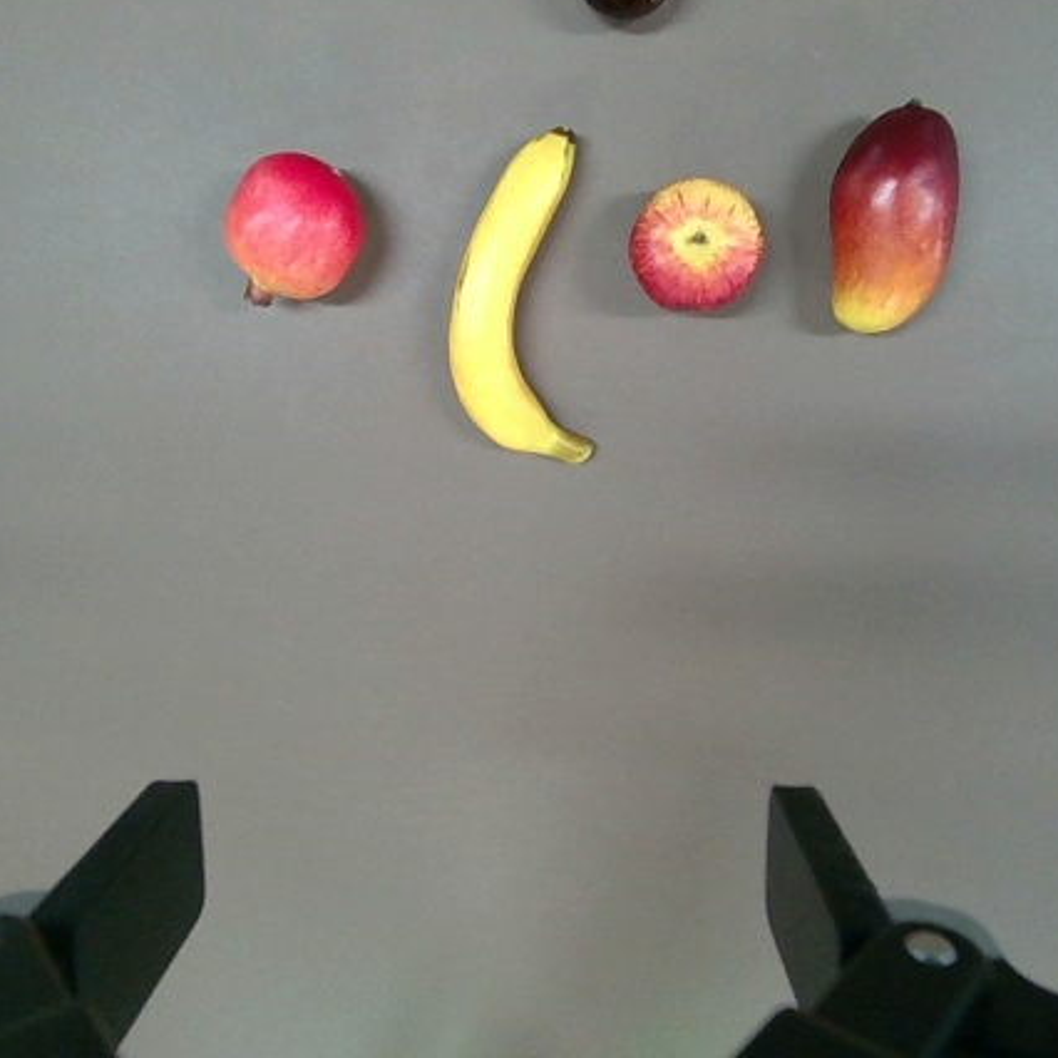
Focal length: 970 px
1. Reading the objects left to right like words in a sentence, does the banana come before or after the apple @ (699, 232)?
Before.
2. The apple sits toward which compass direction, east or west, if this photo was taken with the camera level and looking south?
West.
